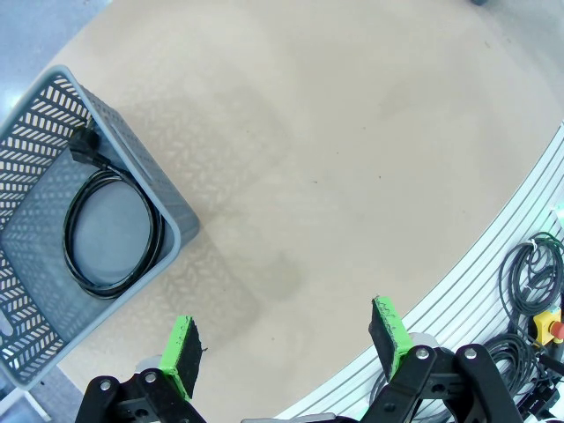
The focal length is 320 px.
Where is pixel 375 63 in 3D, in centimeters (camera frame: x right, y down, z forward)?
(12.0, -19.4, 36.2)

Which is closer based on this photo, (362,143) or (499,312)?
(362,143)

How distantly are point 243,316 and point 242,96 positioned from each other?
0.266 metres

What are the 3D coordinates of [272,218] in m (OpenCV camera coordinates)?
(-0.010, 0.004, 0.369)

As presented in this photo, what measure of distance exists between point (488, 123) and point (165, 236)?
1.510ft

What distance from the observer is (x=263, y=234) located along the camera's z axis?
0.370 metres

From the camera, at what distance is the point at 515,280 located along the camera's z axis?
1.746 feet

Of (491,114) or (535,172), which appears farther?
(535,172)

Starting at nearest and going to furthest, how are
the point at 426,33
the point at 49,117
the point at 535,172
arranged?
the point at 49,117
the point at 426,33
the point at 535,172

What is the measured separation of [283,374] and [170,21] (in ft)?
1.597

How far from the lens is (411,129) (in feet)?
1.212

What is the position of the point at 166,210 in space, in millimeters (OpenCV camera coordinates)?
(-91, -4, 239)

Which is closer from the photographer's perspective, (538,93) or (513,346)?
(538,93)

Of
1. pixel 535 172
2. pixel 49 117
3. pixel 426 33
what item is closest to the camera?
pixel 49 117

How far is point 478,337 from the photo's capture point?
553 mm

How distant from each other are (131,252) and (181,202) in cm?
9.5

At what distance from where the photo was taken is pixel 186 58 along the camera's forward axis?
0.351 metres

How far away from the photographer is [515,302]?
538mm

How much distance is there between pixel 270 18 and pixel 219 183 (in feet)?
0.730

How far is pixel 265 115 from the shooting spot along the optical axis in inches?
14.21

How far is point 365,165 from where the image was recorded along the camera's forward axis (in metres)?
0.370

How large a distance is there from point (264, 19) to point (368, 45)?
0.137 meters

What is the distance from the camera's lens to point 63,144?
0.337 metres
